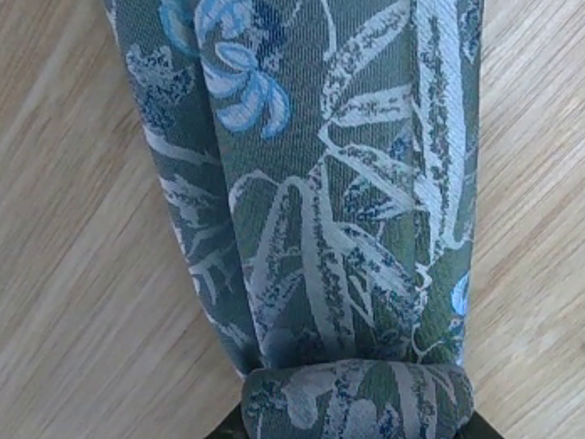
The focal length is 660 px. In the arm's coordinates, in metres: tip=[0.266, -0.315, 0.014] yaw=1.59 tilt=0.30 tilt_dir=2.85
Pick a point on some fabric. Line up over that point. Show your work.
Fabric: pixel (296, 31)
Spot straight below the gripper: (356, 380)
Error right in the image ≈ -0.009 m
Error up in the image ≈ 0.077 m
Image right, in the arm's axes = (cos(yaw), sin(yaw)) = (cos(1.59), sin(1.59)) = (-0.019, 1.000)
Image up, in the arm's axes = (-sin(yaw), cos(yaw)) = (-1.000, -0.019)
Move = error right × image right + error up × image up = -0.009 × (-0.019, 1.000) + 0.077 × (-1.000, -0.019) = (-0.077, -0.010) m
New position = tip + move = (0.266, -0.315) + (-0.077, -0.010) = (0.189, -0.325) m
Distance to move = √((-0.077)² + (-0.010)²) = 0.078 m
Lined up already (within 0.02 m)? 0.078 ≥ 0.02, so no
